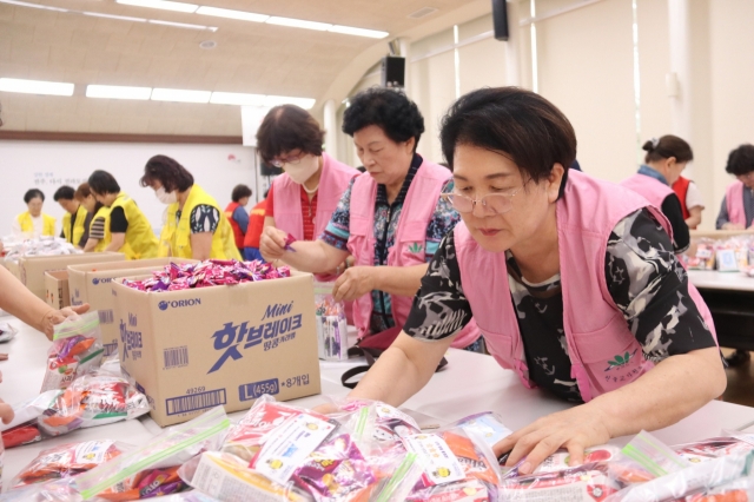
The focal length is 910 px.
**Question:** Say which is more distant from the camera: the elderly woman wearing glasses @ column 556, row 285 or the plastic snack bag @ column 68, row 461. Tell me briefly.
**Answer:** Looks like the elderly woman wearing glasses.

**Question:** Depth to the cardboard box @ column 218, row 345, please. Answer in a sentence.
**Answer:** It's roughly 1.83 meters from the lens.

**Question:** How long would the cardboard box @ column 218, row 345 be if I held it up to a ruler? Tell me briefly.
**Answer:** Probably 0.39 meters.

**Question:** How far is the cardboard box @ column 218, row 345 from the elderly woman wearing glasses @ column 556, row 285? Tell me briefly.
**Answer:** Approximately 0.68 meters.

